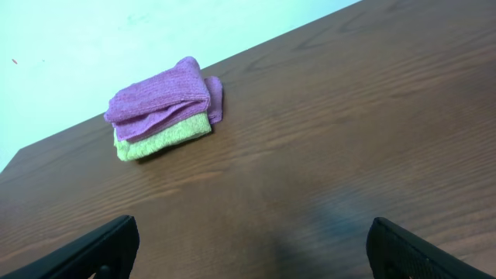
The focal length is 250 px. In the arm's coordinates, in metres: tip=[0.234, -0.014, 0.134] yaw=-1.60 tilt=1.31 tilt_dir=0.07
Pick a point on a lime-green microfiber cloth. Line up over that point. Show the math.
Lime-green microfiber cloth: at (190, 128)
Spot straight below the gripper: below the image
Gap right in the image ≈ -0.135 m
Gap up in the image ≈ 0.242 m
Image right, in the arm's axes = (cos(yaw), sin(yaw)) = (cos(-1.60), sin(-1.60)) = (-0.029, -1.000)
Image up, in the arm's axes = (-sin(yaw), cos(yaw)) = (1.000, -0.029)
Move = gap right × image right + gap up × image up = -0.135 × (-0.029, -1.000) + 0.242 × (1.000, -0.029) = (0.246, 0.128) m
Target = tip + move = (0.234, -0.014) + (0.246, 0.128) = (0.480, 0.114) m
Distance to move = √(0.246² + 0.128²) = 0.277 m
Lined up before the move (within 0.02 m)? 0.277 ≥ 0.02, so no
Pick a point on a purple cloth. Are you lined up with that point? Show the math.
Purple cloth: at (163, 100)
Spot straight below the gripper: below the image
Gap right in the image ≈ -0.153 m
Gap up in the image ≈ 0.252 m
Image right, in the arm's axes = (cos(yaw), sin(yaw)) = (cos(-1.60), sin(-1.60)) = (-0.029, -1.000)
Image up, in the arm's axes = (-sin(yaw), cos(yaw)) = (1.000, -0.029)
Move = gap right × image right + gap up × image up = -0.153 × (-0.029, -1.000) + 0.252 × (1.000, -0.029) = (0.256, 0.146) m
Target = tip + move = (0.234, -0.014) + (0.256, 0.146) = (0.490, 0.132) m
Distance to move = √(0.256² + 0.146²) = 0.295 m
Lined up (within 0.02 m)? 0.295 ≥ 0.02, so no
